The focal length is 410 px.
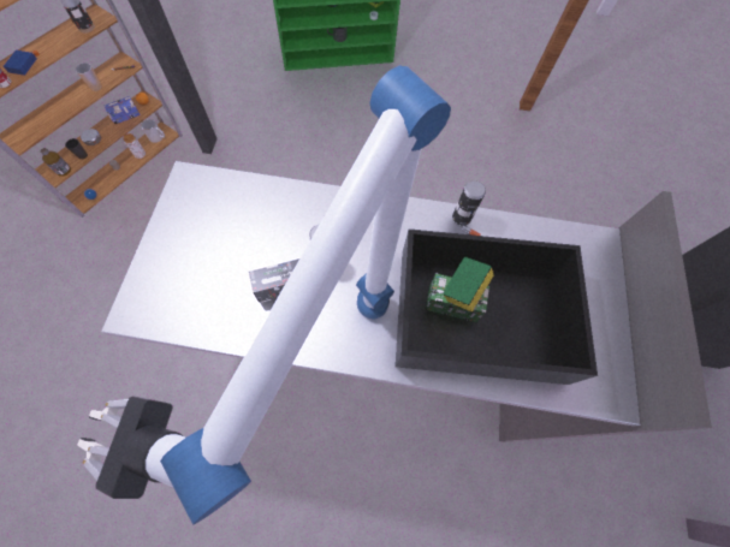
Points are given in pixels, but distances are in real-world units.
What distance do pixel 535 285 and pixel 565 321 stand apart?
0.390ft

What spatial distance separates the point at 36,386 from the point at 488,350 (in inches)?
77.22

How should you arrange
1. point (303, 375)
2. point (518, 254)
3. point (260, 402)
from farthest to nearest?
point (303, 375) > point (518, 254) > point (260, 402)

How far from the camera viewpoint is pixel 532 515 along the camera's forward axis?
1649 mm

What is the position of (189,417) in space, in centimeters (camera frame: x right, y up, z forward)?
(-76.6, -62.9, 175.0)

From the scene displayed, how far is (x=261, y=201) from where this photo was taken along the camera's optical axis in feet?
3.63

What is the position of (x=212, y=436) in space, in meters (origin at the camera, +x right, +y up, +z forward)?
(-0.141, -0.151, 0.372)

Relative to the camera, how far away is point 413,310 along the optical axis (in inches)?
39.01

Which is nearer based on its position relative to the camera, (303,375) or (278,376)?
(278,376)

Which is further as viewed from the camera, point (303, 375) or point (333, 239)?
point (303, 375)

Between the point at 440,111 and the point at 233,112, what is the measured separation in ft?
7.77

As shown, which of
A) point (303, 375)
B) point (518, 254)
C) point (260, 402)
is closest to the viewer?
point (260, 402)

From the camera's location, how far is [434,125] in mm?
435

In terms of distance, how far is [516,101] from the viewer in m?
2.58

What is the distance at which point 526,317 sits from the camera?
3.261 ft

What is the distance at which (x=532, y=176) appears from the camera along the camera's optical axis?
234.7cm

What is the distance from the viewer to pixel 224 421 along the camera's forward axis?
1.224 feet

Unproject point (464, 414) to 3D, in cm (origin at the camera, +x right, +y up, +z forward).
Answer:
(44.2, -62.5, 179.9)

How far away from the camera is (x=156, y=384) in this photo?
5.911ft

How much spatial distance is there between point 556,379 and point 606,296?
292 mm

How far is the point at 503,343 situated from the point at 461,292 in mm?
196

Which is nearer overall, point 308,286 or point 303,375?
point 308,286

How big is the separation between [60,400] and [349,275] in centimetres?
158.9
